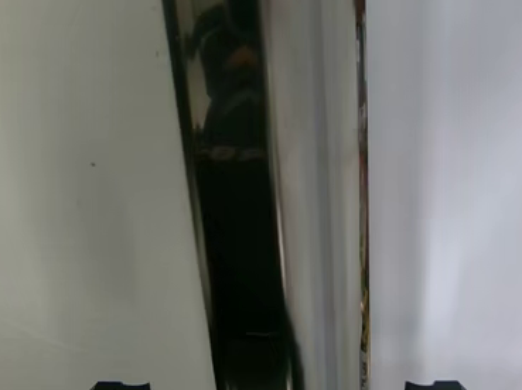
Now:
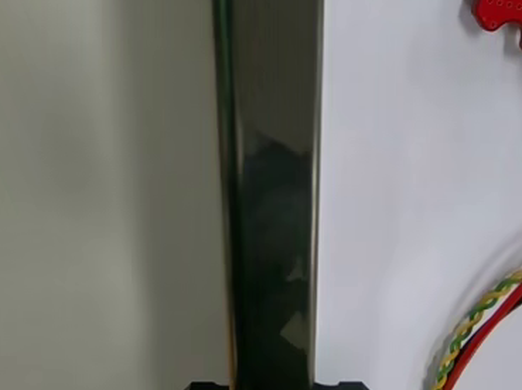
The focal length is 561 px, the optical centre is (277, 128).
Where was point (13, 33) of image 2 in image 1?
out of view
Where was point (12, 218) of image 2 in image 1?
out of view
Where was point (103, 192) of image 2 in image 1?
out of view
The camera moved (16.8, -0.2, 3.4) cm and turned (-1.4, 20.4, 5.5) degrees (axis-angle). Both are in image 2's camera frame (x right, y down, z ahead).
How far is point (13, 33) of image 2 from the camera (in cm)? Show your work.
Match in image 1: out of view, so can't triangulate
Estimated depth ≈ 9.5 cm
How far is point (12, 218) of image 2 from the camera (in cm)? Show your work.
Match in image 1: out of view, so can't triangulate
Estimated depth ≈ 10.8 cm
